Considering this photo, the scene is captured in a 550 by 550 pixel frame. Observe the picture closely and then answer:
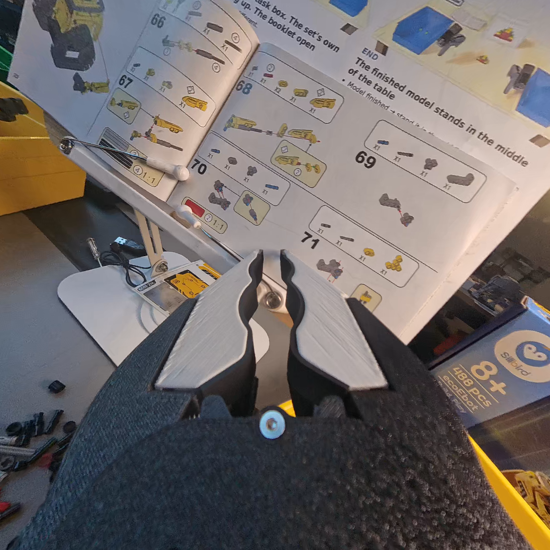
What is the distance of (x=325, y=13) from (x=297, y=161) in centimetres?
9.5

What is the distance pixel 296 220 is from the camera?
0.501 feet

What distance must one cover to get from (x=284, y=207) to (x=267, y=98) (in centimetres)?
7.3

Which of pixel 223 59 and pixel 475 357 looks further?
pixel 475 357

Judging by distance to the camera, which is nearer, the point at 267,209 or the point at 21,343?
the point at 267,209

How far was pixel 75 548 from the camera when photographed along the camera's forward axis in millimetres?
36

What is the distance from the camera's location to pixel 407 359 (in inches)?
2.77

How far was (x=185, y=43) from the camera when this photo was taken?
14.8cm

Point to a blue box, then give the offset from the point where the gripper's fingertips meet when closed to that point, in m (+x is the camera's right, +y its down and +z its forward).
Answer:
(491, 372), offset (0.213, 0.110, 0.075)

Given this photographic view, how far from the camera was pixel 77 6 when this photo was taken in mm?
168

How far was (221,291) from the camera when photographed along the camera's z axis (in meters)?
0.10

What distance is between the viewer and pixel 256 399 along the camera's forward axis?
0.27 m

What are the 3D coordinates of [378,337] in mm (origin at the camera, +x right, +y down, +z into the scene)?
(35, 21, 78)

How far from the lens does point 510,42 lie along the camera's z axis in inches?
5.02

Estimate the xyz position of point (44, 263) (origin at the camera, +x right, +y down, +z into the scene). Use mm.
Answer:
(-271, -14, 271)

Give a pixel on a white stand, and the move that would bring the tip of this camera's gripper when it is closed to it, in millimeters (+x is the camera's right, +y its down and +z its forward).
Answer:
(98, 300), offset (-201, 44, 110)

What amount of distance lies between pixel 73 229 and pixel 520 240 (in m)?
4.24

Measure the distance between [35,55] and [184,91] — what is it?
14.1cm

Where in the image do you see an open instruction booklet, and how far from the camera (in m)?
(297, 149), 0.151 m
